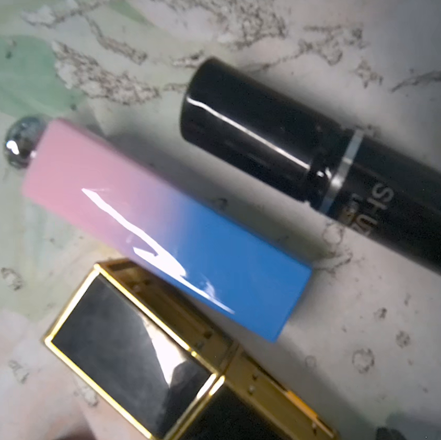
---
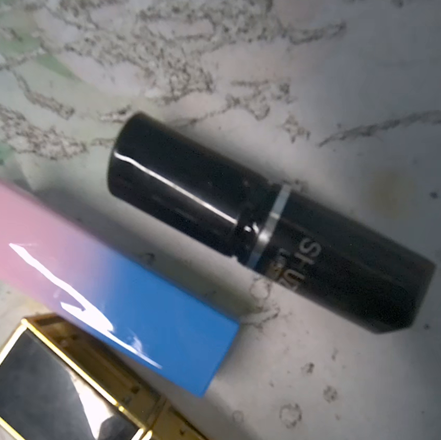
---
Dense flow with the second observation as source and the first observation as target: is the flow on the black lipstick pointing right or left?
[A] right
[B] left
A
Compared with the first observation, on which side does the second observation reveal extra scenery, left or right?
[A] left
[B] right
B
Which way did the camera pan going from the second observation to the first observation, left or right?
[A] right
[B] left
B
